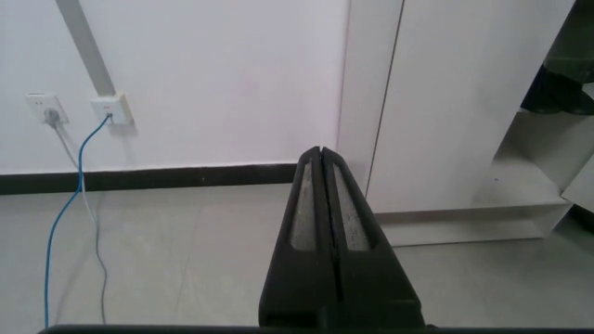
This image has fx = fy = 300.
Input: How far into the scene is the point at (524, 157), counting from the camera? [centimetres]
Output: 65.6 cm
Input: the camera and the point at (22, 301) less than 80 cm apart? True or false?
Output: true
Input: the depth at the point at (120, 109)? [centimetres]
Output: 59.3 cm
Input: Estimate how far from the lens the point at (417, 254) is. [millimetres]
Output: 621 mm
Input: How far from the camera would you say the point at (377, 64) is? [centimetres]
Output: 37.5 cm
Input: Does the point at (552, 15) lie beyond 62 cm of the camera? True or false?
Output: false
